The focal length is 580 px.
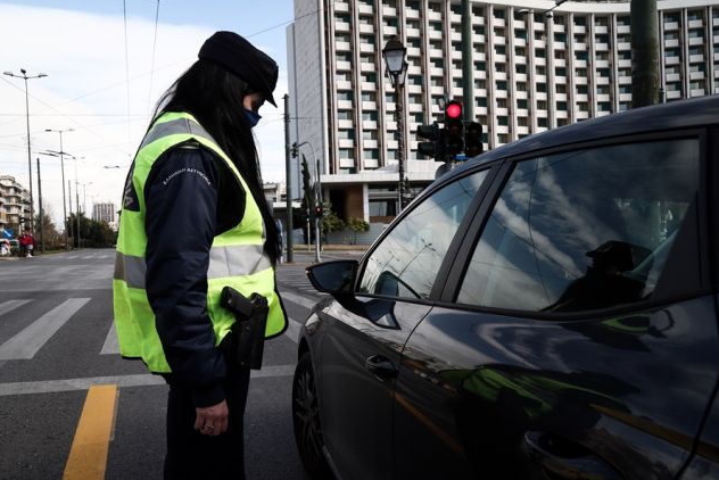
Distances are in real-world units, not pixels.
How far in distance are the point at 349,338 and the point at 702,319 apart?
4.62ft

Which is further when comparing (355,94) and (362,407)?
(355,94)

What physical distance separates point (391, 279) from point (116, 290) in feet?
3.09

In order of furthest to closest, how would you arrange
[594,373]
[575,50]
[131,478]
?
[575,50] → [131,478] → [594,373]

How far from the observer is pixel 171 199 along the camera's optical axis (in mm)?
1609

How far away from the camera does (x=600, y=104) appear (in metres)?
75.9

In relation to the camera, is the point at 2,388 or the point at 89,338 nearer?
the point at 2,388

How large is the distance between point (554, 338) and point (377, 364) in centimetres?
76

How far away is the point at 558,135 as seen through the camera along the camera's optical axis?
4.74 feet

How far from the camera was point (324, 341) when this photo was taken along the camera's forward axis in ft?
8.26

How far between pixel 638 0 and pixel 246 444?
4.64m

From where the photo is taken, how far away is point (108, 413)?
12.9 ft

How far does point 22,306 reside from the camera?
985 centimetres

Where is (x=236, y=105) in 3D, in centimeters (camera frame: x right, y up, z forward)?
(-40, 44, 190)

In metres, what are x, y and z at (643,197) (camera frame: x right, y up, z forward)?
(0.57, 0.09, 1.17)

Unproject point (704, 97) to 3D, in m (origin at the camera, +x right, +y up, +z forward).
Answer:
(0.69, 0.28, 1.16)

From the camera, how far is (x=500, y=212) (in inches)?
61.6

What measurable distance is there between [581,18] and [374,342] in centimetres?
8367

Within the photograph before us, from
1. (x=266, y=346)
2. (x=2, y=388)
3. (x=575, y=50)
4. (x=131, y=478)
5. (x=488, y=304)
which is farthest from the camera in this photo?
(x=575, y=50)

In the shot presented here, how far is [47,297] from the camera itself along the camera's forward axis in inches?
446

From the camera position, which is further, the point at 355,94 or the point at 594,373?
the point at 355,94

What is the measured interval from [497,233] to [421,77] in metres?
70.6

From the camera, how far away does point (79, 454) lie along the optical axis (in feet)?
10.5
